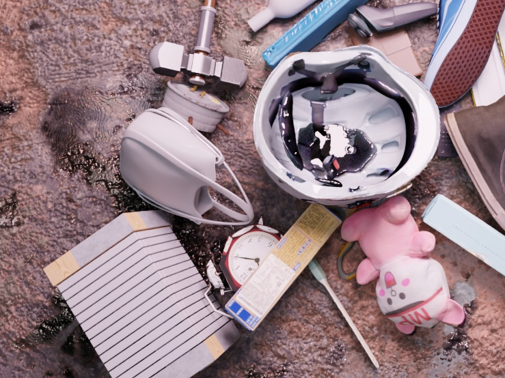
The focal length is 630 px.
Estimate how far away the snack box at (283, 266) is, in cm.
93.4
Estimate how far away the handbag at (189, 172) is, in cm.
96.8
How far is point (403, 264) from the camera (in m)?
0.900
